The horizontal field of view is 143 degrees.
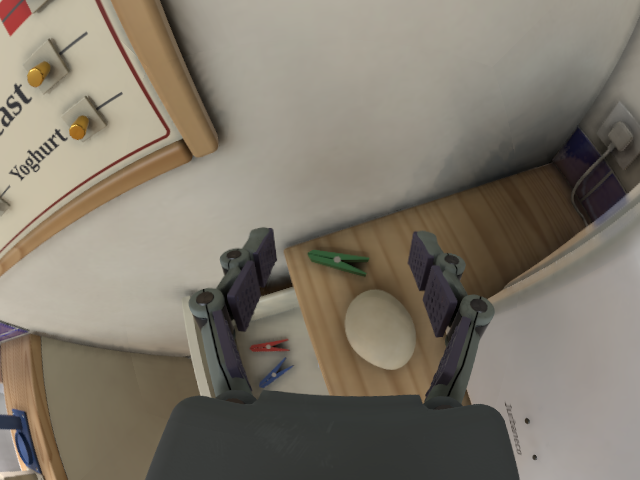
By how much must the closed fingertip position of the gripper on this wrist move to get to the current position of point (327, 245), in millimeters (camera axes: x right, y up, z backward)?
(-3, 2, -173)

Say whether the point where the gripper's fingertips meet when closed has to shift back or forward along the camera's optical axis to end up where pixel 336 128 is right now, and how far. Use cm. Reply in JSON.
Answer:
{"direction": "forward", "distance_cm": 4.1}

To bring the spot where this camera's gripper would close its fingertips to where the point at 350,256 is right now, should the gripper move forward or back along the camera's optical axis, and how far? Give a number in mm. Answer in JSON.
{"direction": "forward", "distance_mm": 155}

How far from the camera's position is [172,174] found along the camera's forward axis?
0.163 metres

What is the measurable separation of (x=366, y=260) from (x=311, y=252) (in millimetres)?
65

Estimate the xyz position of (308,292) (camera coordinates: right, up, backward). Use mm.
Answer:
(-13, -60, -289)

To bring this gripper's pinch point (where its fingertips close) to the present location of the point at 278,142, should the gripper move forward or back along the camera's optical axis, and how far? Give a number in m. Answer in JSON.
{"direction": "forward", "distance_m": 0.036}

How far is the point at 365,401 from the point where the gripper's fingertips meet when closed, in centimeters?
9.4

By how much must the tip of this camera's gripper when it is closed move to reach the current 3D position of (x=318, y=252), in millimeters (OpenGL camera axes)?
(-14, -6, -159)

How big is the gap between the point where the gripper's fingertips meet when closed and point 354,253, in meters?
0.169

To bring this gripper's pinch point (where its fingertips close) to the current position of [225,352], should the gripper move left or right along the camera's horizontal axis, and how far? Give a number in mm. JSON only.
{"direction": "left", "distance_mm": 42}

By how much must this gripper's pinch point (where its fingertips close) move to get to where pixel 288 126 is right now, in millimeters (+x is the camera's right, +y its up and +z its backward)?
(-34, 88, -26)

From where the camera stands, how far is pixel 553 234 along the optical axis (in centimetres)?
29.5

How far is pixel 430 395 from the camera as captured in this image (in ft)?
0.209

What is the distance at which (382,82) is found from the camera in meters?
0.152

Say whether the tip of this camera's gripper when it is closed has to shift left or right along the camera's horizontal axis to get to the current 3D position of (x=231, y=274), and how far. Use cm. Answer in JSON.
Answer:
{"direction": "left", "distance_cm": 5.2}

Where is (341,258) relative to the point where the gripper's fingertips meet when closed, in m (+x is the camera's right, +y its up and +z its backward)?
(0.012, -0.013, -0.155)

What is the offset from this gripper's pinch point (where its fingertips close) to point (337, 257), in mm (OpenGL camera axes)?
(8, -11, -155)
